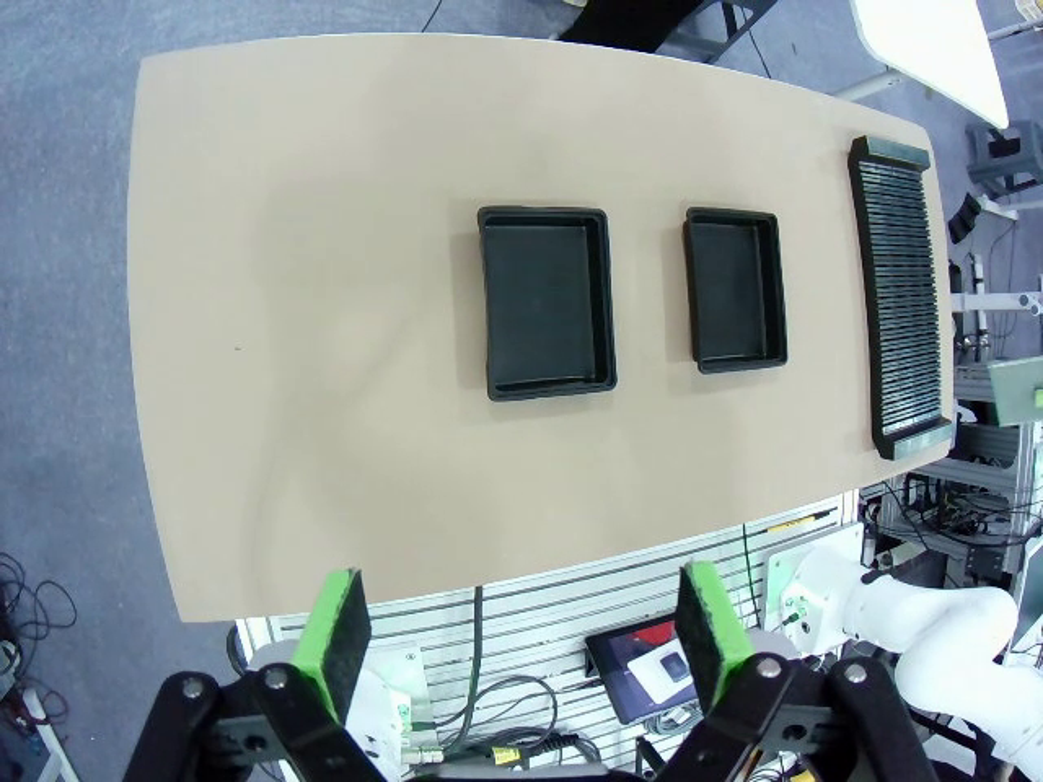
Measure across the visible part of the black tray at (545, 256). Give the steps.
True span: about 19.0 cm
Edges: (541, 209), (552, 394)
Span in the image = sqrt((552 - 541)^2 + (394 - 209)^2) = 185 px
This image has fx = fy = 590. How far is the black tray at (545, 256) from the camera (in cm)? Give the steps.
Depth = focal length * true span / span in the image = 590 * 19.0 / 185 = 60.6 cm
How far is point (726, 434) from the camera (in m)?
0.695
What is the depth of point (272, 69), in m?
0.492
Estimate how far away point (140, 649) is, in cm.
126.1
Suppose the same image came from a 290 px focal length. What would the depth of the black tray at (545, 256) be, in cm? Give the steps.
Depth = focal length * true span / span in the image = 290 * 19.0 / 185 = 29.8 cm
